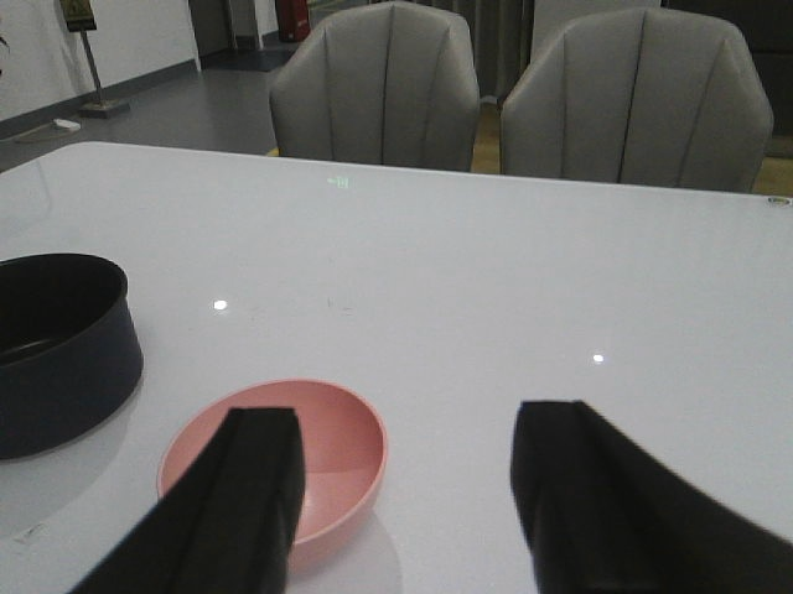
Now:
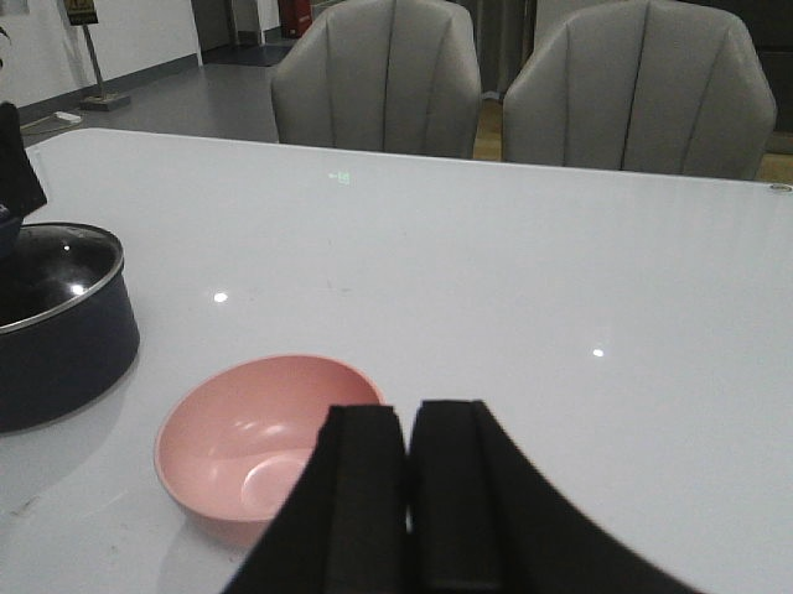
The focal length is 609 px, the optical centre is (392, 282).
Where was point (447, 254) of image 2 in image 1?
[447, 270]
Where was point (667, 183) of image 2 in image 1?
[665, 196]
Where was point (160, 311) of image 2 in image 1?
[161, 332]
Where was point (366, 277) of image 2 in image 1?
[366, 295]
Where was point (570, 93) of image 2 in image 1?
[568, 102]
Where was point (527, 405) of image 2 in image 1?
hidden
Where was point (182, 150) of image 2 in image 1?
[182, 164]
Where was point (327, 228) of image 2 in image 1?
[327, 244]
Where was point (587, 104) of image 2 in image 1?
[585, 113]
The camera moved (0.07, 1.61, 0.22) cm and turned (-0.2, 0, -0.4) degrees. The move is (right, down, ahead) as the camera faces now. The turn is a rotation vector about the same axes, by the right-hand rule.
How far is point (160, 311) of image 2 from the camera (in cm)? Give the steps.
Match in image 1: (161, 332)
Lens distortion: small
Without the rotation = (161, 332) rotated by (0.2, 0, 0.4) degrees = (161, 328)
Parallax in y = 328 - 311 = 17 px
Pixels from centre = 328 - 282 = 46 px
Depth = (focal length * move down - pixels from centre * move ahead) / parallax = (609 * 1.61 - 46 * 0.22) / 17 = (980.49 - 10.12) / 17 = 970.37 / 17 = 57.1 cm
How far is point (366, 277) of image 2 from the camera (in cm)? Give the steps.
Match in image 1: (366, 295)
Lens distortion: small
Without the rotation = (366, 295) rotated by (0.2, 0, 0.4) degrees = (366, 293)
Parallax in y = 293 - 277 = 16 px
Pixels from centre = 293 - 282 = 11 px
Depth = (focal length * move down - pixels from centre * move ahead) / parallax = (609 * 1.61 - 11 * 0.22) / 16 = (980.49 - 2.42) / 16 = 978.07 / 16 = 61.1 cm
